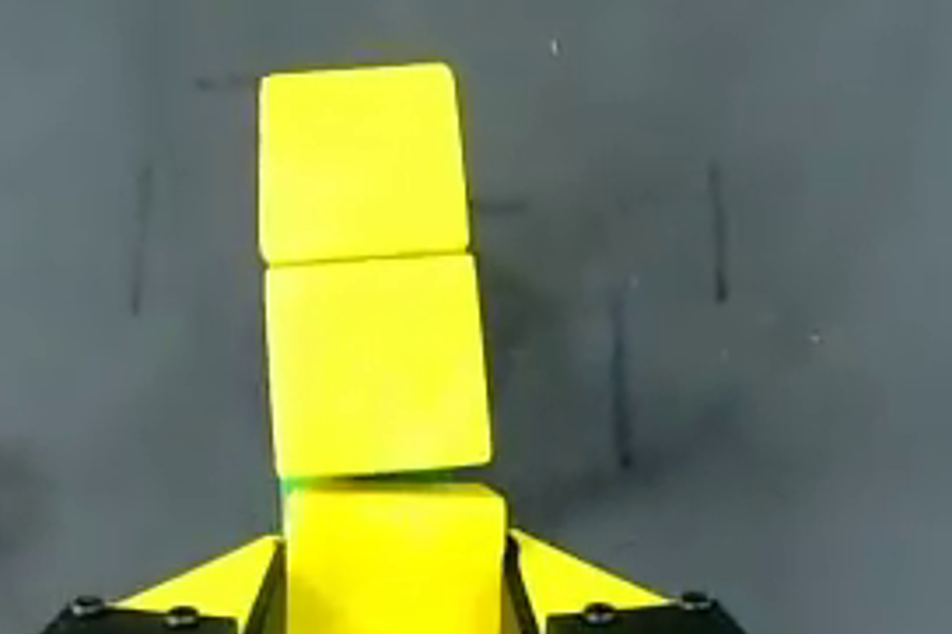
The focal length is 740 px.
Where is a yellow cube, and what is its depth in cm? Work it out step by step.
Position in the image: (362, 176)
Edge pixels: (259, 170), (461, 157)
Span in pixels = √((461 - 259)² + (170 - 157)²) = 202 px
Physical span ≈ 3.0 cm
Depth = focal length × physical span / span in pixels = 740 × 3.0 / 202 = 11.0 cm
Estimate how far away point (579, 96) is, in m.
0.205
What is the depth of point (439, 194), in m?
0.108
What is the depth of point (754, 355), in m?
0.190
